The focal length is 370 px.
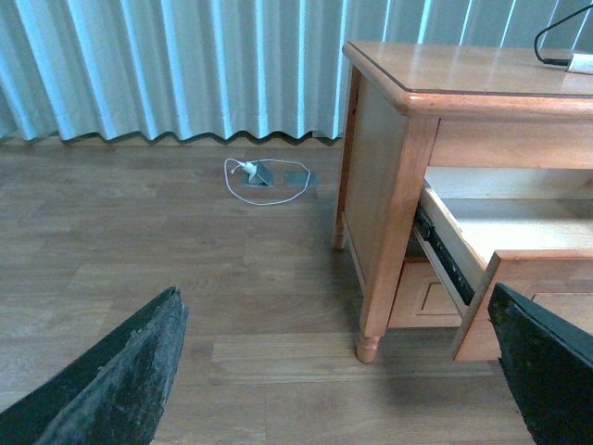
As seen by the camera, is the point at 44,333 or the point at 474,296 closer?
the point at 474,296

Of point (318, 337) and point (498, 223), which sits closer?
point (498, 223)

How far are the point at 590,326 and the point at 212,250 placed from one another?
0.79 m

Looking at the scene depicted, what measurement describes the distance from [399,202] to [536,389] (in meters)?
0.41

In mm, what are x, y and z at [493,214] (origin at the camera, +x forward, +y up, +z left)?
(576, 20, -309)

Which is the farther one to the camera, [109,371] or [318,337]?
[318,337]

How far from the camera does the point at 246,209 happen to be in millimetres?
1142

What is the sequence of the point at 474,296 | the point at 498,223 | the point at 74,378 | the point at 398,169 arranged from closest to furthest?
the point at 74,378 < the point at 474,296 < the point at 398,169 < the point at 498,223

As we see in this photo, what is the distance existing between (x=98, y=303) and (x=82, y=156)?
844 mm

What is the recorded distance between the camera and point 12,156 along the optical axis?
138.3cm

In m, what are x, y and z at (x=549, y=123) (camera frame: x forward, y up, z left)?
(0.428, 0.121, -0.296)

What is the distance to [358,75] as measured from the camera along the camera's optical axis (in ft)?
2.24

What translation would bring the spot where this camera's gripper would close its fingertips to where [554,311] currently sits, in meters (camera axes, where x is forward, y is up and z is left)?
(0.251, -0.059, -0.240)

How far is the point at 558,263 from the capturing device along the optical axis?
1.042 ft

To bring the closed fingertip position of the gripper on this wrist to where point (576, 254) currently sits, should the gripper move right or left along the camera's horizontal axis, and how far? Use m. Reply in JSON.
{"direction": "right", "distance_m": 0.236}

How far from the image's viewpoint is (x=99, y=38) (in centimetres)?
129.2

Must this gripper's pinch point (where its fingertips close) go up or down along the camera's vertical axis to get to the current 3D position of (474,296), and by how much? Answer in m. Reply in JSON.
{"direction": "down", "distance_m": 0.044}

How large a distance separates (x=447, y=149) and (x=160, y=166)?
1159 mm

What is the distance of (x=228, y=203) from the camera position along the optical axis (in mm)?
1168

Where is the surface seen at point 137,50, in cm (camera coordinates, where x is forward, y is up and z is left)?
(132.0, 63.8, 57.2)

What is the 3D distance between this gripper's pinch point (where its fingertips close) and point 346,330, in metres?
0.70

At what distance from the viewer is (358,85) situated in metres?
0.69

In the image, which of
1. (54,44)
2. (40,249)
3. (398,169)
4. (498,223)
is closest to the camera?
(398,169)

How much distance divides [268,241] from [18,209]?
2.493ft

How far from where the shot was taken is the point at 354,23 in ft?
4.23

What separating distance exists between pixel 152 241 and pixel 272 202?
387 millimetres

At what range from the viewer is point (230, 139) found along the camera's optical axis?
155.6 centimetres
